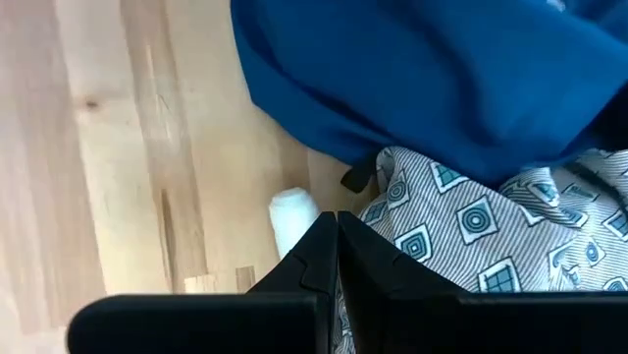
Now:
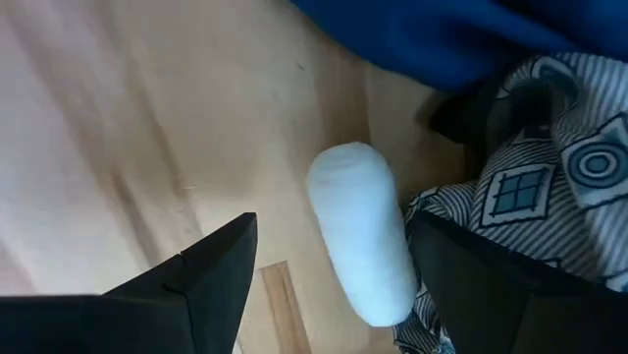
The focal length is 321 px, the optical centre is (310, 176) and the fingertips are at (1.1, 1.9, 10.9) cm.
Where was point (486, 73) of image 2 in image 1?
[364, 154]
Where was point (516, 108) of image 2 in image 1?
[386, 175]
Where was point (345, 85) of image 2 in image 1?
[297, 157]
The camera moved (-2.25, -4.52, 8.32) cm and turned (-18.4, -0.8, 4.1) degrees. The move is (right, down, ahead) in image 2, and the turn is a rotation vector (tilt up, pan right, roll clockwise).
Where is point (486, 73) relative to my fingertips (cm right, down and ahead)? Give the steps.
Match in image 1: (364, 154)
Lens distortion: small
With the camera's turn undone = (364, 154) rotated by (18.4, 0.8, -4.1) degrees = (367, 40)
Disparity in x = 367 - 486 = -119 px
Pixels from centre = 367 - 310 = 57 px
Depth = (focal length * move right - pixels from centre * move ahead) / disparity = (321 * (-2.25) - 57 * 8.32) / (-119) = (-722.25 - 474.24) / (-119) = -1196.49 / (-119) = 10.1 cm
Right of the camera = (x - centre x) * depth / focal length = (486 - 310) * 10.1 / 321 = 5.5 cm
Down from the camera = (y - centre y) * depth / focal length = (73 - 176) * 10.1 / 321 = -3.2 cm
Offset = (right, down, depth) - fingertips = (5.5, -3.2, 10.1) - (1.1, 1.9, 10.9) = (4.4, -5.1, -0.8) cm
Is that point where the fingertips would close? no
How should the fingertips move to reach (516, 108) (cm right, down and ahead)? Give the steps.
Match in image 1: (386, 175)
Lens distortion: small
With the camera's turn undone = (386, 175) rotated by (18.4, 0.8, -4.1) degrees = (391, 62)
Disparity in x = 391 - 516 = -125 px
Pixels from centre = 391 - 310 = 81 px
Depth = (focal length * move right - pixels from centre * move ahead) / disparity = (321 * (-2.25) - 81 * 8.32) / (-125) = (-722.25 - 673.92) / (-125) = -1396.17 / (-125) = 11.2 cm
Right of the camera = (x - centre x) * depth / focal length = (516 - 310) * 11.2 / 321 = 7.2 cm
Down from the camera = (y - centre y) * depth / focal length = (108 - 176) * 11.2 / 321 = -2.4 cm
Offset = (right, down, depth) - fingertips = (7.2, -2.4, 11.2) - (1.1, 1.9, 10.9) = (6.1, -4.3, 0.3) cm
Is that point where the fingertips would close? no
